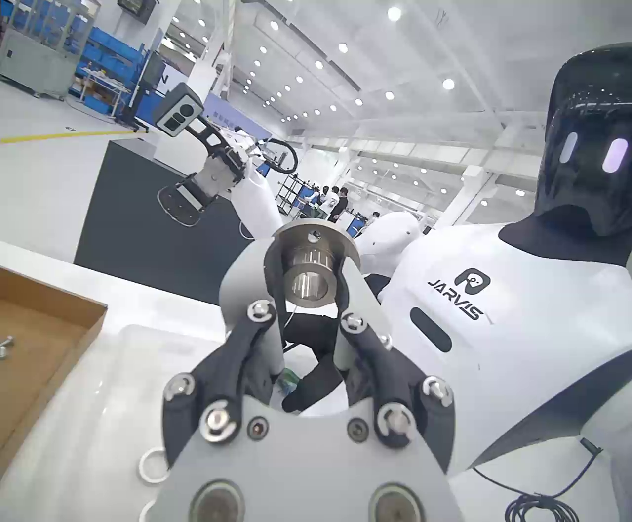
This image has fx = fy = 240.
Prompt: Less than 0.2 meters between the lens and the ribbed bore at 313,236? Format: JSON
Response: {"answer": true}

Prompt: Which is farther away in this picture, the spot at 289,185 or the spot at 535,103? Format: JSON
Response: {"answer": "spot at 289,185"}

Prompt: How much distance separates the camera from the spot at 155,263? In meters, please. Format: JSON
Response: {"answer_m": 1.18}

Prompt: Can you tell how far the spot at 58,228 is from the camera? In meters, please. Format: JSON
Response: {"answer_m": 1.60}

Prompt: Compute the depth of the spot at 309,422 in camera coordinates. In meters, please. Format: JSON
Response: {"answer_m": 0.06}

